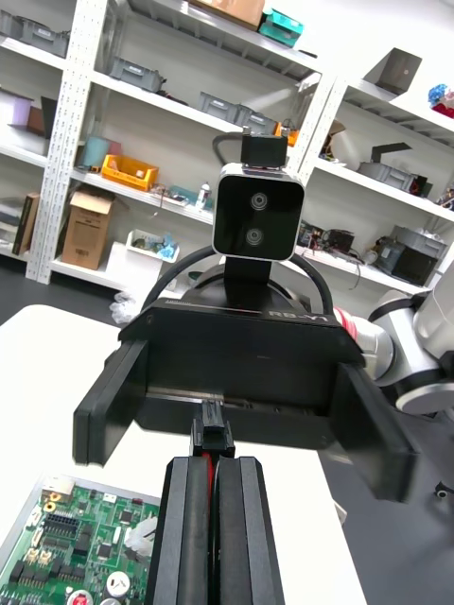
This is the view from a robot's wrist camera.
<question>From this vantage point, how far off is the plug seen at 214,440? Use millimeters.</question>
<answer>Depth: 112 millimeters.</answer>
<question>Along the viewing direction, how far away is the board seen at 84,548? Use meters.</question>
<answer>Around 0.308 meters.</answer>
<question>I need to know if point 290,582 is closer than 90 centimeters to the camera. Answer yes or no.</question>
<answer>yes</answer>
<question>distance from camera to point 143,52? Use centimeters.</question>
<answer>It's roughly 231.5 centimeters from the lens.</answer>
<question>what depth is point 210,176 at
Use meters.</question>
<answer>Its depth is about 2.617 meters.</answer>
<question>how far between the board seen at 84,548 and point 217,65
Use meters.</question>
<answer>About 2.662 meters apart.</answer>
